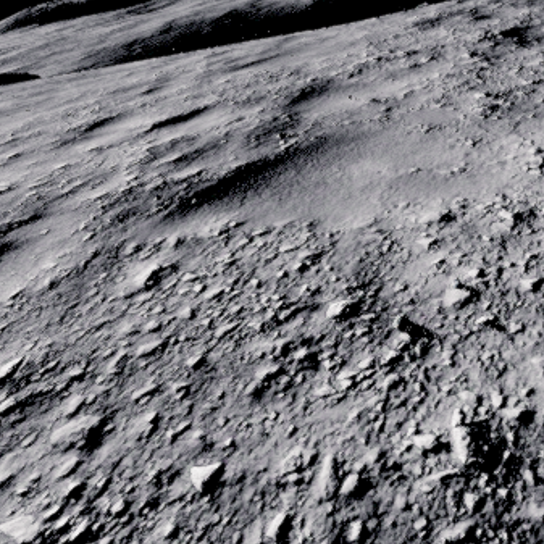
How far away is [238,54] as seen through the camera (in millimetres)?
7415

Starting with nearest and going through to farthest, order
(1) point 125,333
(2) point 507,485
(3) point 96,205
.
(2) point 507,485 < (1) point 125,333 < (3) point 96,205

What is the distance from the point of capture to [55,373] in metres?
1.72

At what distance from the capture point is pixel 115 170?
11.4 ft

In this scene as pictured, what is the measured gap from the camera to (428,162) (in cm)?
242

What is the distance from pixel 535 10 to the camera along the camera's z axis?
5.34 meters

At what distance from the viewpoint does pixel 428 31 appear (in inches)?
221

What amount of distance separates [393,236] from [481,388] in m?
0.78

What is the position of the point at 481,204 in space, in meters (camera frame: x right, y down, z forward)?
(0.83, -0.27, 1.98)

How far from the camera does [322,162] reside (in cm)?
274

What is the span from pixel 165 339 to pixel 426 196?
1.20 meters

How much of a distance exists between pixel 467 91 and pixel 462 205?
1.68 metres

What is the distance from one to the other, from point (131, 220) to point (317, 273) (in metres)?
1.21

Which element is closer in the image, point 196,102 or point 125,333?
point 125,333

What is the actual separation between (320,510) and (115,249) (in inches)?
63.3

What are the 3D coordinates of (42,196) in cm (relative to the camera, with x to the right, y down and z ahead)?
(-146, -50, 333)

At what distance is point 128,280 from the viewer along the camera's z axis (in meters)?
2.12

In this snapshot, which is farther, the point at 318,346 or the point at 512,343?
the point at 318,346

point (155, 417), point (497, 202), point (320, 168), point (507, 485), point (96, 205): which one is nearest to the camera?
point (507, 485)

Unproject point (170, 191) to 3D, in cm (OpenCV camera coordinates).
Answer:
(-56, -47, 288)

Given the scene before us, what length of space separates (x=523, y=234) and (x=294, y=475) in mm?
1122

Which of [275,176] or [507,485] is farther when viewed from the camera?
[275,176]

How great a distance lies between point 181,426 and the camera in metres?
1.41
